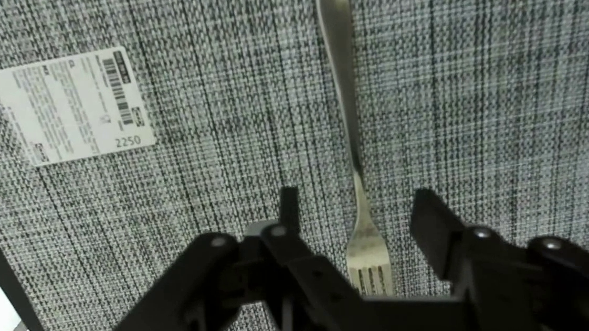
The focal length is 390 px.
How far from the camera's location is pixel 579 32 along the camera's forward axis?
0.17 m

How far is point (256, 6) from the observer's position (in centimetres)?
15.6

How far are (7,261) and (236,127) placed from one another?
14.0cm

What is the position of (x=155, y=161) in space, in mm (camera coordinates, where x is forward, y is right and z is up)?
(177, -65, 2)

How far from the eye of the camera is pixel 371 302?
0.300 feet

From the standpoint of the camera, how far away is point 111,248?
0.633 ft

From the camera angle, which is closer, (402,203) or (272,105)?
(272,105)

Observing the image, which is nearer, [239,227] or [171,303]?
[171,303]

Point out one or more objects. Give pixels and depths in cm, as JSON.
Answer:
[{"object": "white label", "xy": [74, 107], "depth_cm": 16.6}, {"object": "grey woven placemat", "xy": [218, 138], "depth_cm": 17.5}, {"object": "silver fork", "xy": [345, 85], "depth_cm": 16.8}]

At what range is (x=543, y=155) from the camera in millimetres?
187

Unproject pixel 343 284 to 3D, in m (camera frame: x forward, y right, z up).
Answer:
(0.092, 0.011, -0.028)

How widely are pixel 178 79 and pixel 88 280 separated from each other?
0.12 meters

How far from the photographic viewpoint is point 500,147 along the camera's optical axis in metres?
0.18

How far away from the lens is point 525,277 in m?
0.11

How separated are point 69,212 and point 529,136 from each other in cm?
22.3

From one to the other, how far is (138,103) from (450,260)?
0.14 meters

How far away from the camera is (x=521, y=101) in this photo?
0.581 feet

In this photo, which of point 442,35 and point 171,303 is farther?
point 442,35
